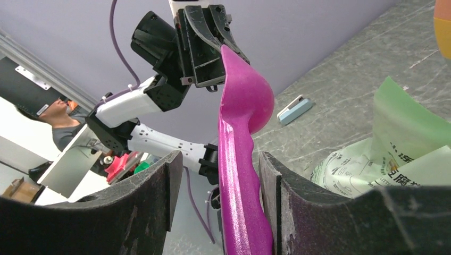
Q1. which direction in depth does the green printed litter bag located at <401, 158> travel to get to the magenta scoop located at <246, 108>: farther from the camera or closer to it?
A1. Closer

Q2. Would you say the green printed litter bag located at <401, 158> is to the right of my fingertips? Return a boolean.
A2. True

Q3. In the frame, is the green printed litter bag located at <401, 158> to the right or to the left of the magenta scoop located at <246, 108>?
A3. Right

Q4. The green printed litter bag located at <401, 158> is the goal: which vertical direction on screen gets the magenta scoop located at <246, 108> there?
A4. Down

